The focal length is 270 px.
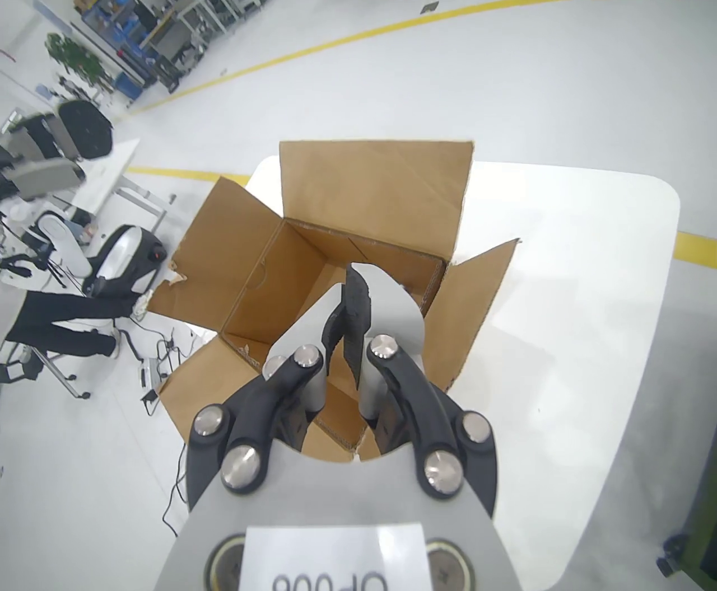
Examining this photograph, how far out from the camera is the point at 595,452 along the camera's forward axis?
29.5 cm

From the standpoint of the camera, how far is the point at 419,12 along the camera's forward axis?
1.87 metres

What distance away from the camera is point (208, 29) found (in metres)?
4.05

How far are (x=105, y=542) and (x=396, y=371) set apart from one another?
8.098 ft

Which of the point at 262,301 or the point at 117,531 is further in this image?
the point at 117,531

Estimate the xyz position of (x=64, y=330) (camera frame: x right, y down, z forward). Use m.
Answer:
(-2.026, 0.325, 1.800)

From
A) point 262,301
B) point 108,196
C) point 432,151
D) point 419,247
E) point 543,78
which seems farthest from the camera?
point 108,196

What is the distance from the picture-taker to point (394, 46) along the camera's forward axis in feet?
6.08

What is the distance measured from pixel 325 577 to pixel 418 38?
2.53 m

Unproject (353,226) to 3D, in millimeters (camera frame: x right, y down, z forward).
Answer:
(7, -82, 380)

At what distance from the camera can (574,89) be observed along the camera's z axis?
3.679ft

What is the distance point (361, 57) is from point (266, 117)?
3.076 ft

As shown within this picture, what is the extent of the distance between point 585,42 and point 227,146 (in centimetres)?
268.0

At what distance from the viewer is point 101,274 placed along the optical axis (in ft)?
6.16

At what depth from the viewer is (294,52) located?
2586 mm

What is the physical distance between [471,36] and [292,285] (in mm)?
2028

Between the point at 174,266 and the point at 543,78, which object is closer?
the point at 174,266

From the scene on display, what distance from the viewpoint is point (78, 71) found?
14.303ft

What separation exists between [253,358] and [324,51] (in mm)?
2918

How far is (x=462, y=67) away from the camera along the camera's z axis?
147.7 centimetres

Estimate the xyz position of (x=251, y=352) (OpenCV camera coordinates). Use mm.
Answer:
(-159, 110, 436)

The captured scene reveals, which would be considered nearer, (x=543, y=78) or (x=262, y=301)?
(x=262, y=301)

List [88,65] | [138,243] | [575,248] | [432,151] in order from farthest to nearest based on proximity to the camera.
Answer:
1. [88,65]
2. [138,243]
3. [575,248]
4. [432,151]
